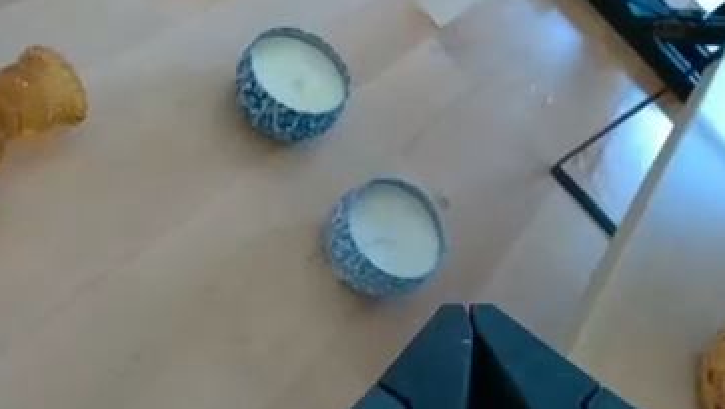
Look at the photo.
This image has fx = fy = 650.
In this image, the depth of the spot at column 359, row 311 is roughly 13.7 inches.
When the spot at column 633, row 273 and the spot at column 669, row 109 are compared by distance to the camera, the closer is the spot at column 633, row 273.
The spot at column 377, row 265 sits 12.8 inches from the camera.
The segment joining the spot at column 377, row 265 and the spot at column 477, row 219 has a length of 4.5 inches.
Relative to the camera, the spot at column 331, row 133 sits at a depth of 15.5 inches.
